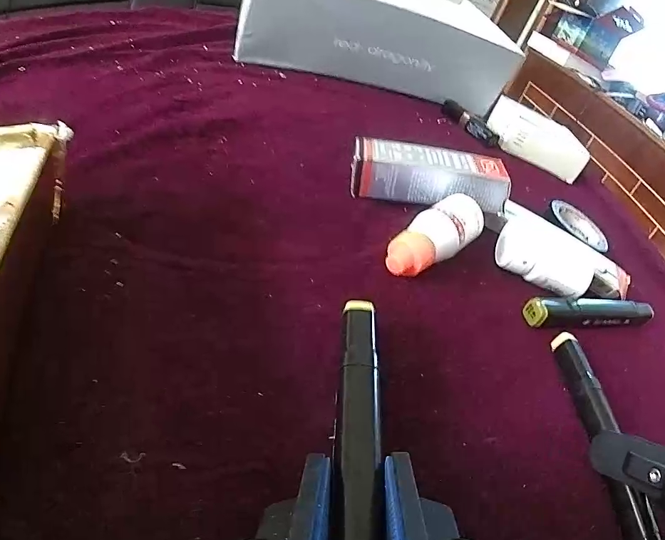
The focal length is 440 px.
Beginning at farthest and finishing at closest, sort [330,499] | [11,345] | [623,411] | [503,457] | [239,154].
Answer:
[239,154], [623,411], [503,457], [11,345], [330,499]

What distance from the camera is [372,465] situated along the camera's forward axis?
0.104m

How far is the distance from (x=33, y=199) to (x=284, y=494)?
136 mm

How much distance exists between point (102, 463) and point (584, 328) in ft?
0.845

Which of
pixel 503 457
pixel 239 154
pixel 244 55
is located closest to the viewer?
pixel 503 457

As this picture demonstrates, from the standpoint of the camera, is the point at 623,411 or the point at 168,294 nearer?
the point at 168,294

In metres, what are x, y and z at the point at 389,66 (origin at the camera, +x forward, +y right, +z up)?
(0.411, 0.054, 0.210)

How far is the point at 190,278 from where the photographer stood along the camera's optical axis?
6.76 inches

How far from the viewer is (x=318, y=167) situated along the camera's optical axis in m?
0.268

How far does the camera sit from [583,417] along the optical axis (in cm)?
17.3

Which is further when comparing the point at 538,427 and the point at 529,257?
the point at 529,257

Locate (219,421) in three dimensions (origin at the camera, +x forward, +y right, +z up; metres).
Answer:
(0.130, -0.037, -0.047)

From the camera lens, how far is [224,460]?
0.121 meters

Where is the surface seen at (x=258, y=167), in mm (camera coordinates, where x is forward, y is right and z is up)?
(248, -43, 60)

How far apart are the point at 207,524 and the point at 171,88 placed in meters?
0.313

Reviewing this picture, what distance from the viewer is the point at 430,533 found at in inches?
2.71

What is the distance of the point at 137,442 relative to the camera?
0.117 m

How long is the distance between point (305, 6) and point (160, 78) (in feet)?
0.462

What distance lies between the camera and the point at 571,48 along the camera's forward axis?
1036 mm

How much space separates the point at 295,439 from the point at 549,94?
134.7 centimetres

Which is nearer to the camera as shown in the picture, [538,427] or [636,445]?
[636,445]

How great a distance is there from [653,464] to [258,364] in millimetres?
154

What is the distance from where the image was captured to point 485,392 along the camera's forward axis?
0.172m
